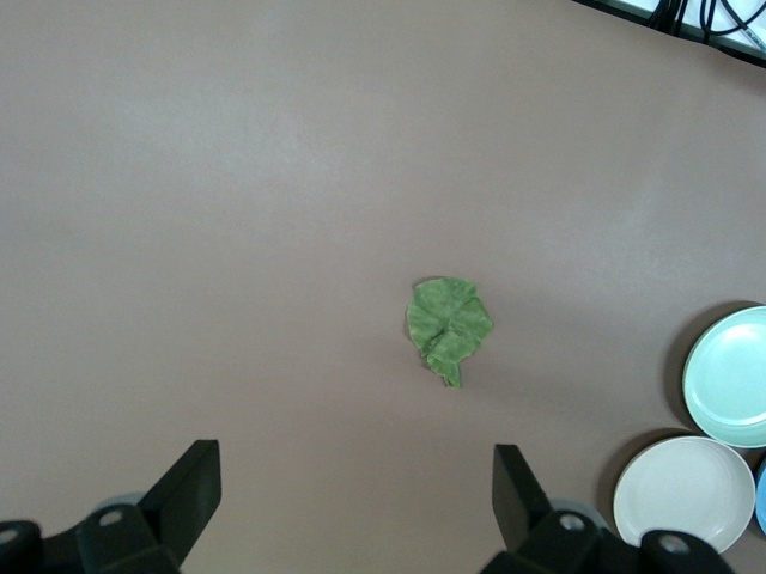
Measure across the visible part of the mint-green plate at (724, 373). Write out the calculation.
True size: about 17.3 cm
Opposite edges: (724, 318), (724, 443)
Apparent size = 443 - 318 = 125 px
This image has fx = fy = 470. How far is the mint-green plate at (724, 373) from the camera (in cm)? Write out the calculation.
Distance = focal length * true size / apparent size = 470 * 17.3 / 125 = 65.0 cm
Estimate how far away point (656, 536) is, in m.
0.10
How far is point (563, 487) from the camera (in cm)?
66.2
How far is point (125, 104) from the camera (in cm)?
57.3
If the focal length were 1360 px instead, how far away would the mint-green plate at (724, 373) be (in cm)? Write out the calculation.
Distance = focal length * true size / apparent size = 1360 * 17.3 / 125 = 188.2 cm
